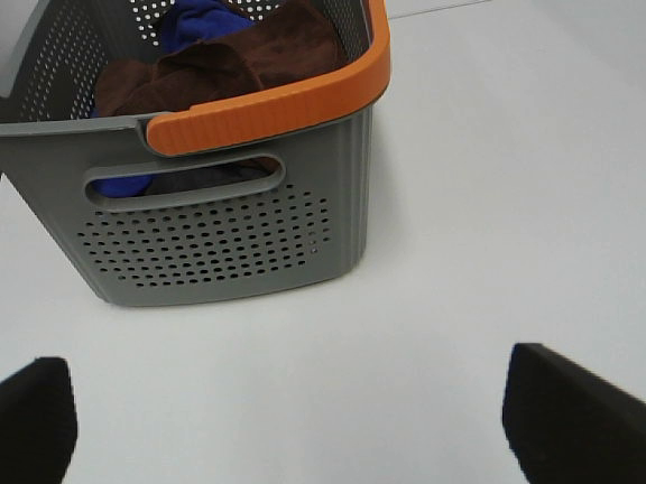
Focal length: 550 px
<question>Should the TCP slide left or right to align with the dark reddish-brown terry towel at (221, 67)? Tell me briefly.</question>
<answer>Left.</answer>
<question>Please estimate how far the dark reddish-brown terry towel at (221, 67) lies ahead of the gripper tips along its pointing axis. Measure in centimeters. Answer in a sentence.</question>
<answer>That'd be 42.4 centimetres.</answer>
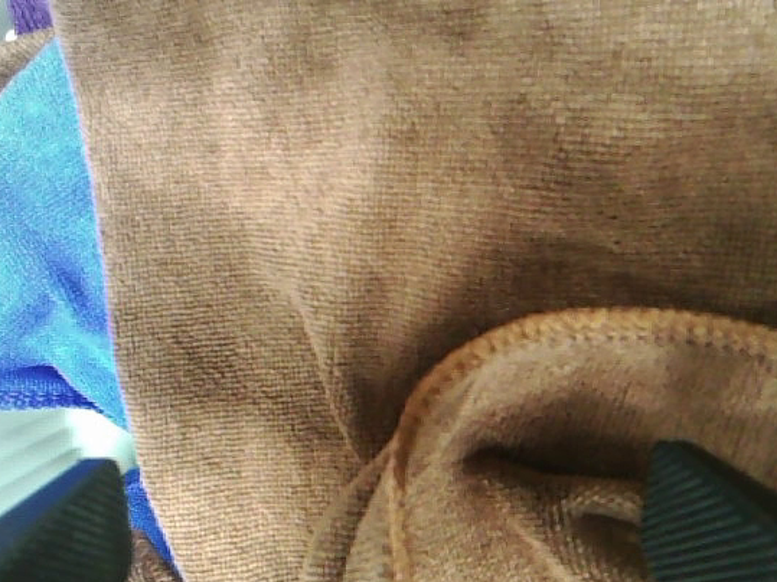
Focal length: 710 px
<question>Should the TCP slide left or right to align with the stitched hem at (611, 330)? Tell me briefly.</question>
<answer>Right.</answer>
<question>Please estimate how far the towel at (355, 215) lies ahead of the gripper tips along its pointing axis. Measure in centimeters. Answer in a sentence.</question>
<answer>That'd be 3.7 centimetres.</answer>
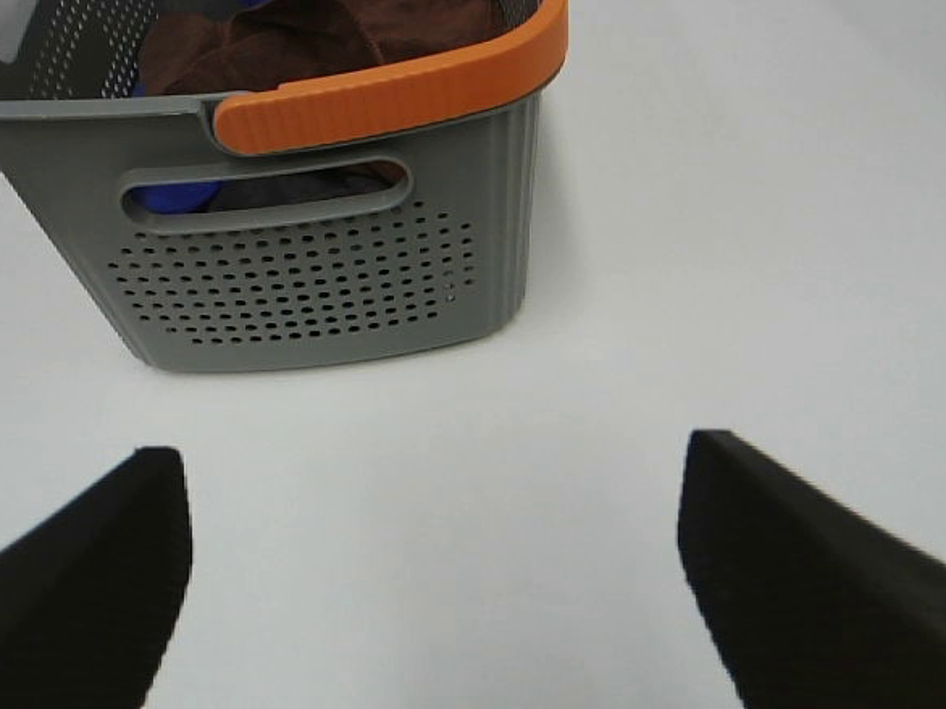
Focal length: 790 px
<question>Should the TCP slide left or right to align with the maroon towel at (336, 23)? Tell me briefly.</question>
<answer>Left.</answer>
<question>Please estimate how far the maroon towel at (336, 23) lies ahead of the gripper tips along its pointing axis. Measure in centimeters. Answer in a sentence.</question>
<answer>That'd be 42.3 centimetres.</answer>
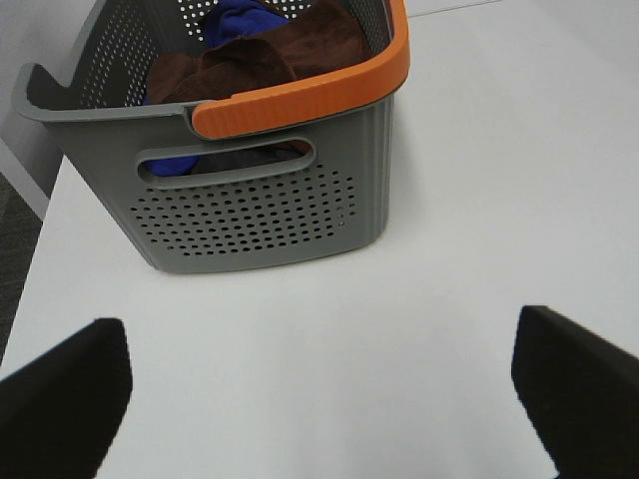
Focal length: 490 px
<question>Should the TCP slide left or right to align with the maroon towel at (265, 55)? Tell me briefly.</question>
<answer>Left.</answer>
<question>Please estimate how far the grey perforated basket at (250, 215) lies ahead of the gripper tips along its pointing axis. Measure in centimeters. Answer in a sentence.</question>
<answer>That'd be 25.2 centimetres.</answer>
